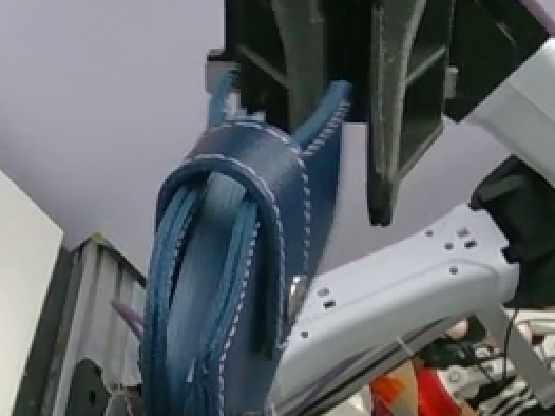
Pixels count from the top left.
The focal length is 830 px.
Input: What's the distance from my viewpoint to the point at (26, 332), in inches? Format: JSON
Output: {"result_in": 24.8}
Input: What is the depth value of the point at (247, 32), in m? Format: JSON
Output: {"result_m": 0.256}
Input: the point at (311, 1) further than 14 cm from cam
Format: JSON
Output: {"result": true}
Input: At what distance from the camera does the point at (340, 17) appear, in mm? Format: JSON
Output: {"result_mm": 246}
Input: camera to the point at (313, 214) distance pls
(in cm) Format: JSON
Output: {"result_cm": 16.6}
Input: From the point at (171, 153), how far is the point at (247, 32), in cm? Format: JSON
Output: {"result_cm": 56.4}
